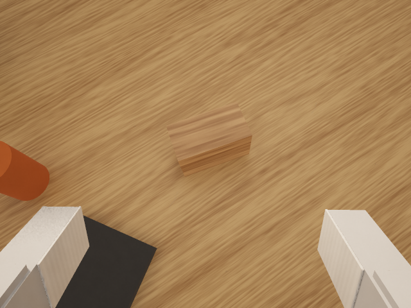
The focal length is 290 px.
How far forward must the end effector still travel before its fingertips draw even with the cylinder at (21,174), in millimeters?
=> Still 102 mm.
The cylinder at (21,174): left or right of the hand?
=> Going by the photo, left.
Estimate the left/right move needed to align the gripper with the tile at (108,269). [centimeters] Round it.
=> 7 cm to the left, more or less.
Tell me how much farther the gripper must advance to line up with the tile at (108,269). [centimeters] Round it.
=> About 7 cm.
